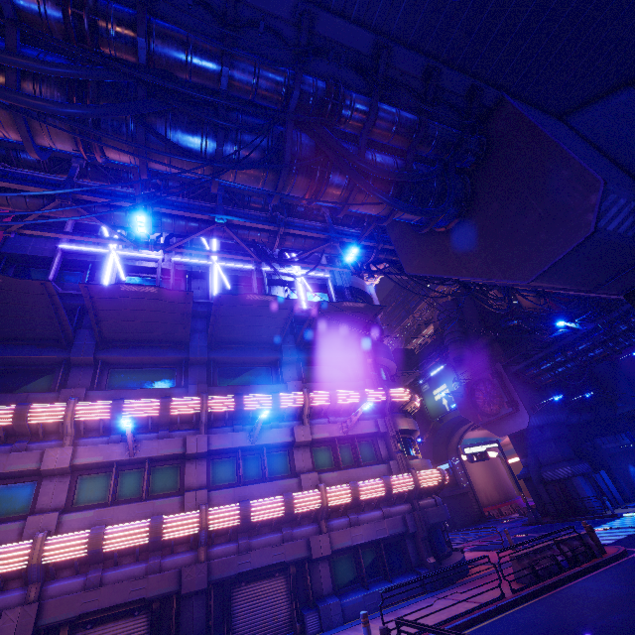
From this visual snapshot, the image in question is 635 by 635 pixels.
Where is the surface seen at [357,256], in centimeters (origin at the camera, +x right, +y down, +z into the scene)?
(204, -309, 1609)

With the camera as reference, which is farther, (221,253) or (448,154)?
(221,253)

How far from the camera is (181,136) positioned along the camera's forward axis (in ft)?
22.2

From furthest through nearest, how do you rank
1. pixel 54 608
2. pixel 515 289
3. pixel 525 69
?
pixel 515 289 > pixel 54 608 > pixel 525 69

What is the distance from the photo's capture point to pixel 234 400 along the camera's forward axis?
15383 millimetres

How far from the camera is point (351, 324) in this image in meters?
18.7

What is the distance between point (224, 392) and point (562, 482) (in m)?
30.5

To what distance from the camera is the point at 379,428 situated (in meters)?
17.8

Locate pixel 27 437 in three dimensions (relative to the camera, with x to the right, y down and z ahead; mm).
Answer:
(-11490, 4734, 12570)

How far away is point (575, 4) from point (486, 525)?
150 feet

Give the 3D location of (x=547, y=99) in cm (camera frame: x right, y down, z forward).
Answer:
(704, -668, 973)

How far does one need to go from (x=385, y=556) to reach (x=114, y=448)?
41.7 feet

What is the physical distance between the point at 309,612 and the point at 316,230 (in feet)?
51.2

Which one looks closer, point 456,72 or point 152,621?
point 456,72

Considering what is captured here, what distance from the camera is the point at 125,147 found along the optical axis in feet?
21.8

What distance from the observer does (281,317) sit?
16.6 meters

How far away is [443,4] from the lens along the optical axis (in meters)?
7.39

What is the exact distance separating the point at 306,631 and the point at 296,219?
17.1 metres

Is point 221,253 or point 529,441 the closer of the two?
point 221,253

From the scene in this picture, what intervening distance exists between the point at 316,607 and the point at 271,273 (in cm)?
1720

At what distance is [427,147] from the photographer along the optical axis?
8883 millimetres

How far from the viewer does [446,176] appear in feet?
30.6

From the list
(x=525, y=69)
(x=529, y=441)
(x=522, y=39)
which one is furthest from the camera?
(x=529, y=441)
